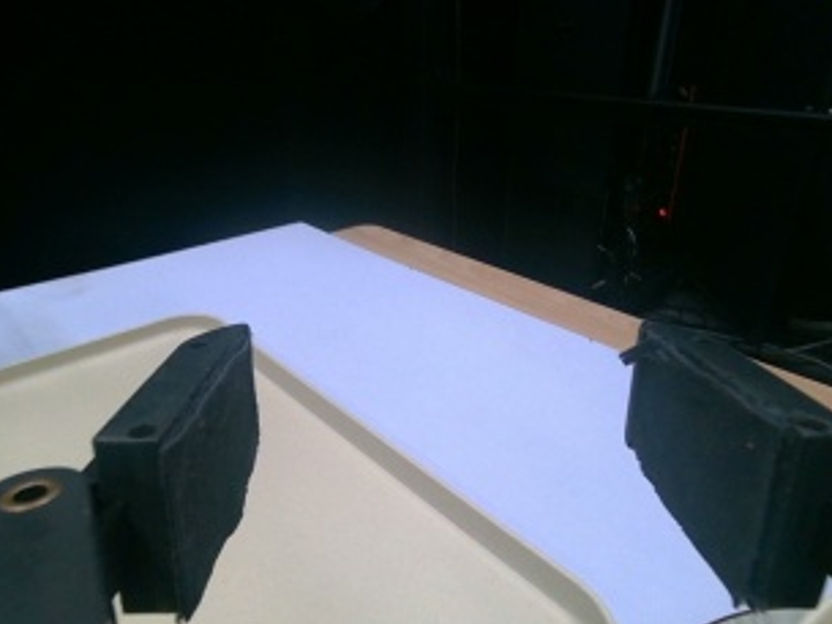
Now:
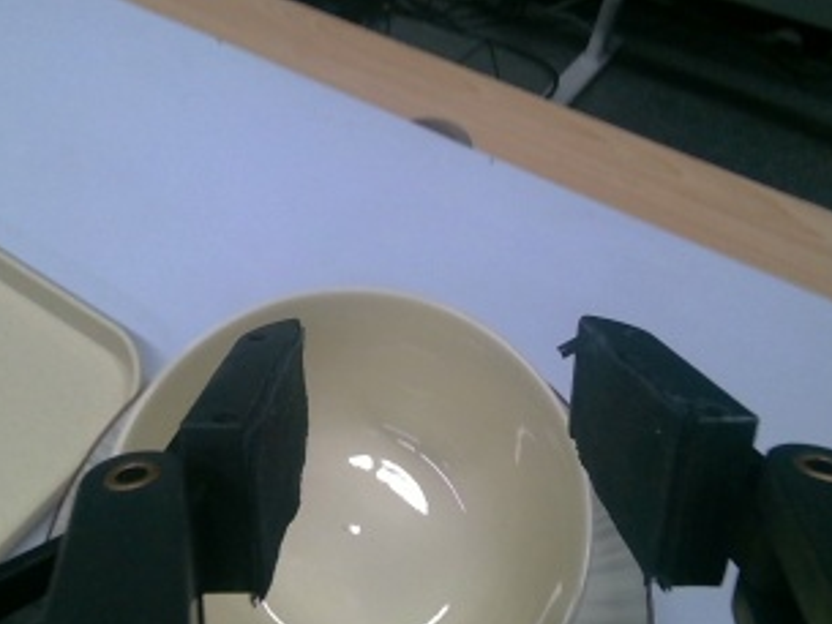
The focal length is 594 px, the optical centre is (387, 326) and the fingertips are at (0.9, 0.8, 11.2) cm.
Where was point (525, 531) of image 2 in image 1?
out of view
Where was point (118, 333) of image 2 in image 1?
[595, 601]
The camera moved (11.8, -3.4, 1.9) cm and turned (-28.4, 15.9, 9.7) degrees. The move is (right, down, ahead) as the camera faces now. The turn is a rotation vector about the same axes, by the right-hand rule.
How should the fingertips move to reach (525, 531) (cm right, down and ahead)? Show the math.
Same point in image 1: out of view, so can't triangulate
Estimated depth ~ 17.8 cm
Right of the camera = (x - centre x) * depth / focal length = (525 - 387) * 17.8 / 594 = 4.1 cm
Down from the camera = (y - centre y) * depth / focal length = (531 - 326) * 17.8 / 594 = 6.1 cm
Offset = (right, down, depth) - fingertips = (4.1, 6.1, 17.8) - (0.9, 0.8, 11.2) = (3.2, 5.3, 6.6) cm
If I closed now, would that point be between the fingertips? no
